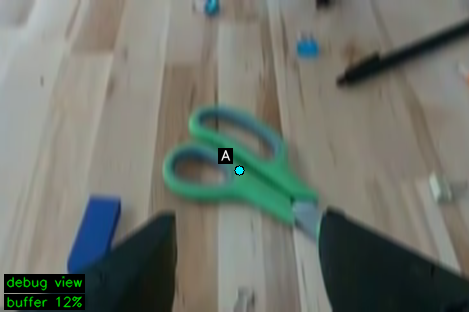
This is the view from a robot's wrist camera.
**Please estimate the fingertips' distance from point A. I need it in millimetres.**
154

